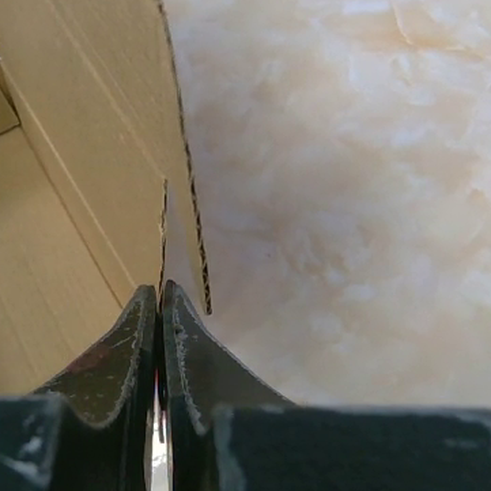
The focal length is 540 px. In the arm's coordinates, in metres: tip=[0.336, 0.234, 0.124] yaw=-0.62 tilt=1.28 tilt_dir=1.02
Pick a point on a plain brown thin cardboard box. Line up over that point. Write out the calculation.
Plain brown thin cardboard box: pixel (2, 191)
Where the gripper would land: (215, 358)
Error right in the image: about -0.120 m
Error up in the image: about 0.097 m
Image right, in the arm's axes = (cos(yaw), sin(yaw)) = (cos(-0.62), sin(-0.62)) = (0.814, -0.581)
Image up, in the arm's axes = (-sin(yaw), cos(yaw)) = (0.581, 0.814)
Move = error right * image right + error up * image up = -0.120 * (0.814, -0.581) + 0.097 * (0.581, 0.814) = (-0.041, 0.149) m
Target = tip + move = (0.336, 0.234) + (-0.041, 0.149) = (0.295, 0.383) m
Distance to move = sqrt((-0.041)^2 + 0.149^2) = 0.155 m
Already lined up (within 0.02 m)? 0.155 >= 0.02, so no
